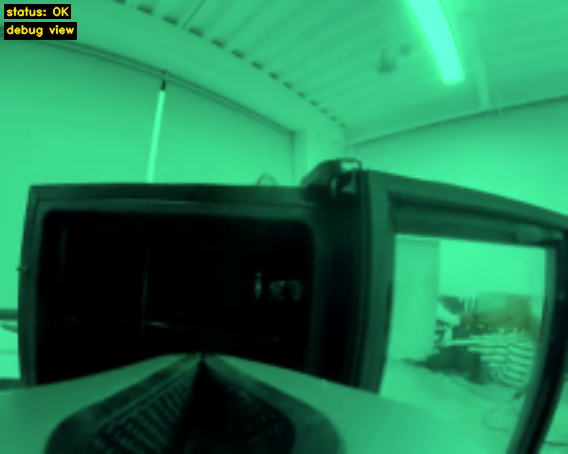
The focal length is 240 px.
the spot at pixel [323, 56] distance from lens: 2.3 meters
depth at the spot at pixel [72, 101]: 1.3 meters
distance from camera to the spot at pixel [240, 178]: 2.5 meters
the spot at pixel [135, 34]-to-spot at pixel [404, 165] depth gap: 1.9 meters
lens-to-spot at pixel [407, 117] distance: 3.2 meters
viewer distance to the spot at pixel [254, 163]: 2.6 meters
